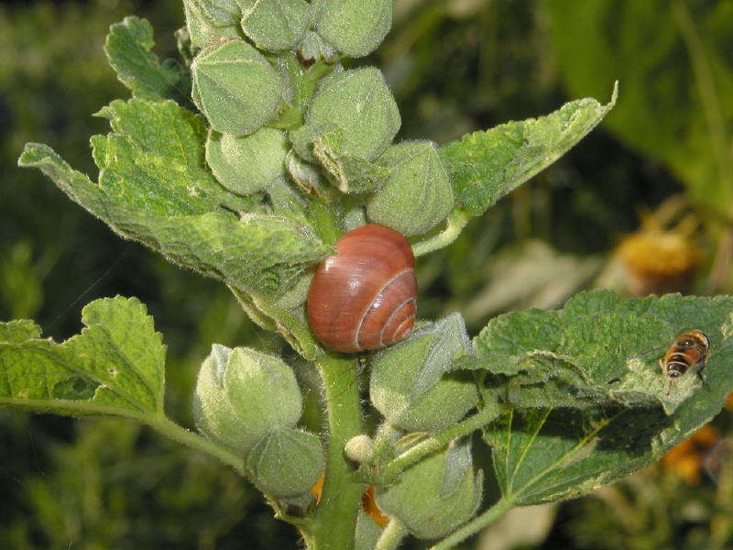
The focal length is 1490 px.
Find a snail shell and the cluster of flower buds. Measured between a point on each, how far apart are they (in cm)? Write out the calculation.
Snail shell: pixel (364, 291), depth ≈ 23.3 cm
Cluster of flower buds: pixel (257, 419), depth ≈ 24.0 cm
Difference across the image ≈ 2.7 cm
Depth difference = 24.0 - 23.3 = 0.7 cm
Straight-line distance = sqrt(difference across the image^2 + depth difference^2) = sqrt(2.7^2 + 0.7^2) = 2.8 cm
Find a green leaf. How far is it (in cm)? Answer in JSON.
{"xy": [180, 201], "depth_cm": 24.5}
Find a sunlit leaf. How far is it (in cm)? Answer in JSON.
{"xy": [516, 151], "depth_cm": 25.5}
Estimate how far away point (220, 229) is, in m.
0.22
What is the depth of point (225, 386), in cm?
24.1
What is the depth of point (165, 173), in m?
0.25
